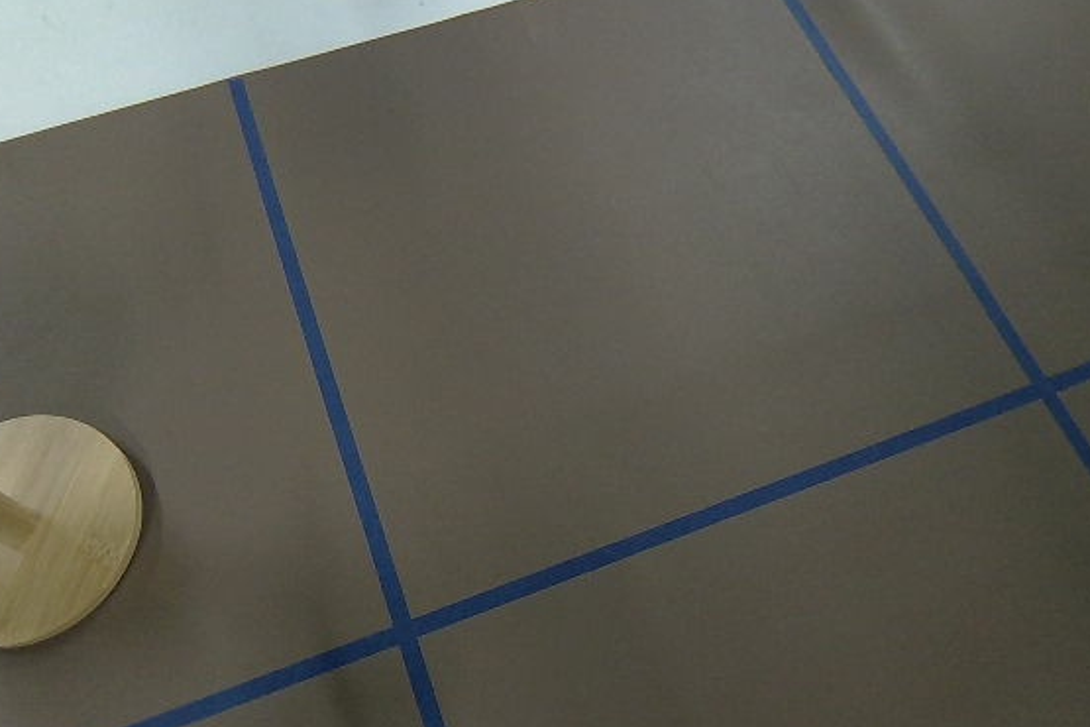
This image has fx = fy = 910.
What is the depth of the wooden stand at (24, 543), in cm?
50.7
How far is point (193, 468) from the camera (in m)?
0.520
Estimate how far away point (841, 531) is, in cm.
50.9
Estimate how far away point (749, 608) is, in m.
0.491
